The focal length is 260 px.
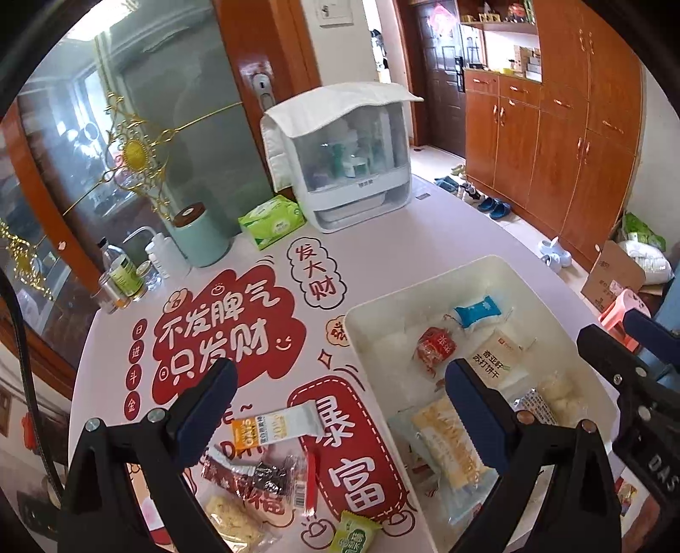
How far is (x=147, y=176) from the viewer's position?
45.8cm

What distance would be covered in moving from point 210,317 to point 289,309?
0.163 metres

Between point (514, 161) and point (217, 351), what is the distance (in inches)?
76.93

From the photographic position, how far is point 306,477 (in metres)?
0.243

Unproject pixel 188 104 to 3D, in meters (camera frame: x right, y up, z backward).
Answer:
(-0.334, 0.409, -0.403)

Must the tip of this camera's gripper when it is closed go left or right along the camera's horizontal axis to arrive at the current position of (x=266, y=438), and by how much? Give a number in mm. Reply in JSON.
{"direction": "left", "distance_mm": 87}

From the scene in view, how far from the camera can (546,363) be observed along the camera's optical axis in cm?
24.6

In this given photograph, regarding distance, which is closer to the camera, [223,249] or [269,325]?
[269,325]

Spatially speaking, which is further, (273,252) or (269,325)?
(273,252)

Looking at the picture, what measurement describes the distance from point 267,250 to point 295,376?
12.10 inches

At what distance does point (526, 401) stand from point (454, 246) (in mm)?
316

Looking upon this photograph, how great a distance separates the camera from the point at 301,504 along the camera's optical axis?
0.221 meters

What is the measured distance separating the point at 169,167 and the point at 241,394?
0.533 meters

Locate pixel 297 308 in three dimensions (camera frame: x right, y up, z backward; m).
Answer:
(-0.067, -0.033, -0.427)

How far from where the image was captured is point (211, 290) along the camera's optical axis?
503mm

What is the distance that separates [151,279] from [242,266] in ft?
0.920

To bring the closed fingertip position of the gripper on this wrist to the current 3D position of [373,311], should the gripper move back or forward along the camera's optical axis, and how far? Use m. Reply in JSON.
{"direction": "forward", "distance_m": 0.179}

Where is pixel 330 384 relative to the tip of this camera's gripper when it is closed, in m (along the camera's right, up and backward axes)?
(-0.010, -0.092, -0.197)

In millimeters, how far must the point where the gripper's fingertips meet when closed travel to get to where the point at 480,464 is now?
179

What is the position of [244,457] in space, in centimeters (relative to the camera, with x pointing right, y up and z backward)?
(-12.1, -21.9, -27.1)

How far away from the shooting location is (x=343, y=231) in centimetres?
54.7

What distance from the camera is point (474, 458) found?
17.3 centimetres

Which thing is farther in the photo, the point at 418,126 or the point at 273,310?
the point at 418,126

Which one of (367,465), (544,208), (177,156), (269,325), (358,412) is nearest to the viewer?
(367,465)

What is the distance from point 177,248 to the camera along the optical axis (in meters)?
0.535

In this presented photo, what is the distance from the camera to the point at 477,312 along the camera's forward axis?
325 mm

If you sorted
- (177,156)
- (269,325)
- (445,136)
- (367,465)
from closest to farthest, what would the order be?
1. (367,465)
2. (269,325)
3. (177,156)
4. (445,136)
